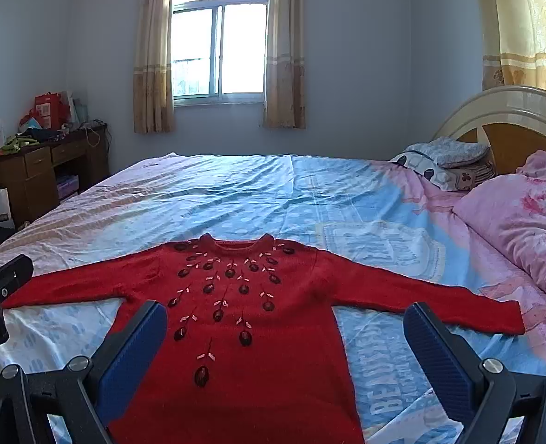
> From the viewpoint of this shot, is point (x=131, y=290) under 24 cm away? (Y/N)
N
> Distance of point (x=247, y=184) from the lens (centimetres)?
I'd say 111.1 cm.
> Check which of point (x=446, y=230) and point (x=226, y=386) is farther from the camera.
Point (x=446, y=230) lies farther out.
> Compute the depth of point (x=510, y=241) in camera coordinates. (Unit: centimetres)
The camera is 56.7 cm from point (x=510, y=241).
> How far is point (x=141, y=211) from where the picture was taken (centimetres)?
Its depth is about 83.0 cm.
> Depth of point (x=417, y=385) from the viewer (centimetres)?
I'd say 30.6 cm.
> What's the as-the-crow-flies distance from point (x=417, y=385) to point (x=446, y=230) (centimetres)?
Close to 55.3 cm.
